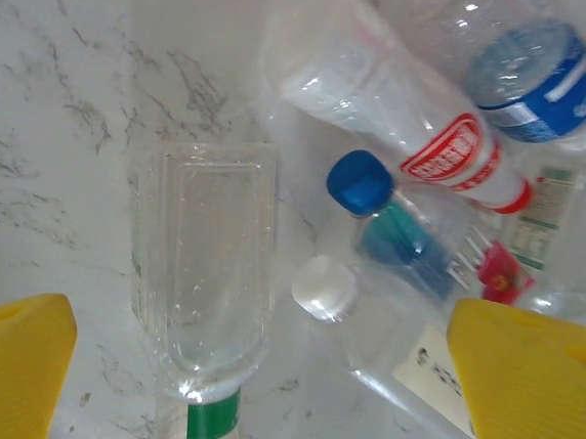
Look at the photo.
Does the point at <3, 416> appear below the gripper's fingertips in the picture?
Yes.
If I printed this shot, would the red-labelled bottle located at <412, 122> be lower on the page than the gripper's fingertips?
No.
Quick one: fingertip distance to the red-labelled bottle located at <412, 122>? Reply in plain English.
138 millimetres.
